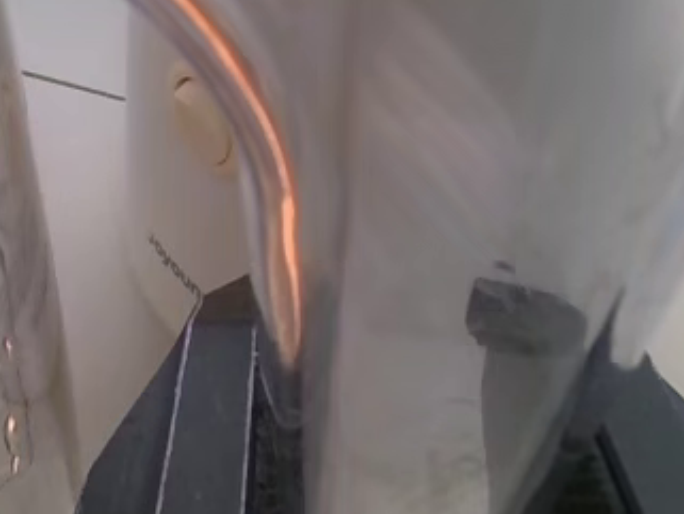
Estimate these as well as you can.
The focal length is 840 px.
- Compute the depth of the point at (156, 423) in camera coordinates.
- Looks like 6.7 cm.
- From the camera, how far is the point at (414, 485)?
- 7.6 cm, roughly.
- Is the point at (239, 331) nearer than 4 cm to the camera or not? Write 1 for yes and 0 for no.
- 0
- Guess how far the point at (668, 397) is from the lens.
- 7.4 cm, roughly.
- Tell me the distance from the viewpoint to the point at (636, 489).
- 6.6 cm from the camera.
